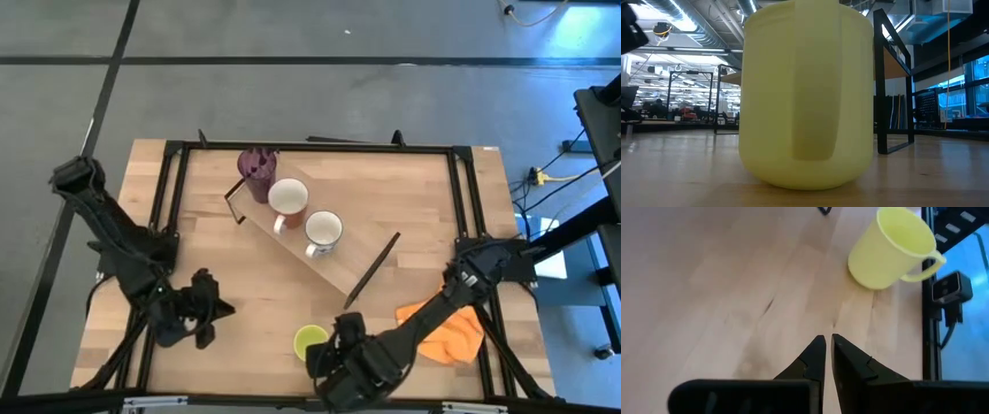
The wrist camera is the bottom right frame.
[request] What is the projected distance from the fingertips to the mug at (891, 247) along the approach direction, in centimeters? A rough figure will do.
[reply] 14
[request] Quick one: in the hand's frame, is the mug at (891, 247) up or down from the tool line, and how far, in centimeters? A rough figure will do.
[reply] up by 5
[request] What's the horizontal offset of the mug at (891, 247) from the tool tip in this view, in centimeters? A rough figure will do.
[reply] right by 9
